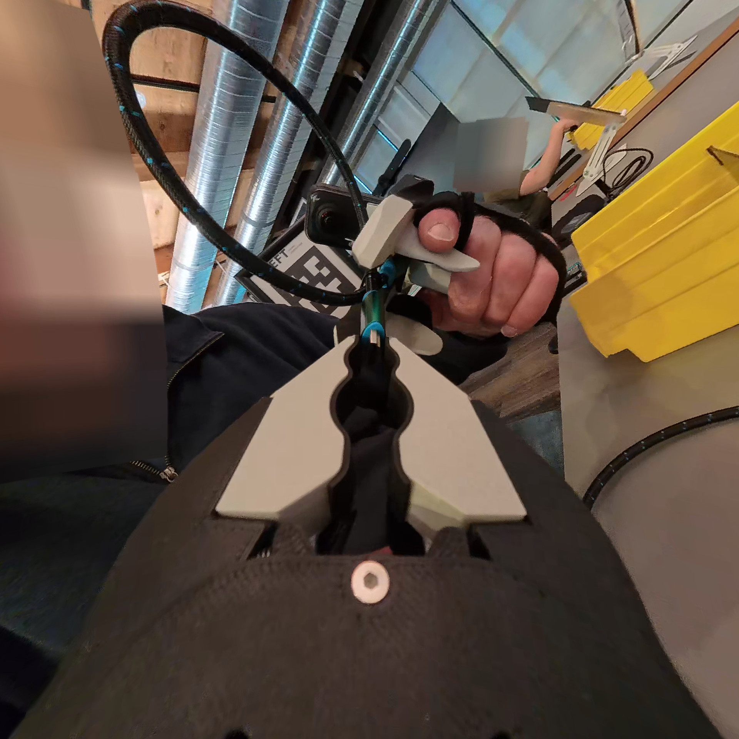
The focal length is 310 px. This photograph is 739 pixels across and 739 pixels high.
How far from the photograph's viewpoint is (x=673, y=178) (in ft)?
1.146

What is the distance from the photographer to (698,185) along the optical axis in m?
0.342

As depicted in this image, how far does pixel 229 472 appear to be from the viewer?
72 millimetres

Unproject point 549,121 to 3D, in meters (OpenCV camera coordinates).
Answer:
(2.220, -3.059, 3.817)

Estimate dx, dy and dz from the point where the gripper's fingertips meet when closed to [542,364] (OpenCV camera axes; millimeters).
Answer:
(1048, -17, 1723)

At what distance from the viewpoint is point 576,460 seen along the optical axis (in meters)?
0.279

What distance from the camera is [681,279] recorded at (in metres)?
0.243

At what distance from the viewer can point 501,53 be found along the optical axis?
3.697 metres

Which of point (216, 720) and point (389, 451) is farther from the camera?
point (389, 451)

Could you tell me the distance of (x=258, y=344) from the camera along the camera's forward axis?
1.254 ft

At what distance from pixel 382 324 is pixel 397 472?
79 mm

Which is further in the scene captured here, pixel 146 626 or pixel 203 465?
pixel 203 465

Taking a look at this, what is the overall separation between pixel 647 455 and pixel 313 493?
277 millimetres

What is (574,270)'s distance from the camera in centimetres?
62.2

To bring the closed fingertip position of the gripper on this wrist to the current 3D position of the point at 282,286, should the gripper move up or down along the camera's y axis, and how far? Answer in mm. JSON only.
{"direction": "up", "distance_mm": 19}

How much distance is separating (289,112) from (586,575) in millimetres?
3926

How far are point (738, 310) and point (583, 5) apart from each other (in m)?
5.246

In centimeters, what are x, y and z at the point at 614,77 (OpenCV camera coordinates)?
(271.6, -323.3, 343.8)

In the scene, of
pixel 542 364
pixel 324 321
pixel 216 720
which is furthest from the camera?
pixel 542 364

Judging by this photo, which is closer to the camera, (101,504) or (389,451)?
(101,504)

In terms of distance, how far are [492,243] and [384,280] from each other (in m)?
0.078

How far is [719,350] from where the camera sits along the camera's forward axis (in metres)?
0.249

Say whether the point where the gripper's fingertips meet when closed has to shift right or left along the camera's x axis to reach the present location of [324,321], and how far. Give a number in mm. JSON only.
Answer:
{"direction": "left", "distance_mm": 66}

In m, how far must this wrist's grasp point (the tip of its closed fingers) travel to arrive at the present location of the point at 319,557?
0.111

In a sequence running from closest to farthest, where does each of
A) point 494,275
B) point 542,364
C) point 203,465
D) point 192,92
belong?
1. point 203,465
2. point 494,275
3. point 542,364
4. point 192,92

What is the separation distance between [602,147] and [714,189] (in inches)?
41.39

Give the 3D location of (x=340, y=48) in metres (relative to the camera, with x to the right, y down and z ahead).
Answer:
(-0.251, -2.803, 2.709)
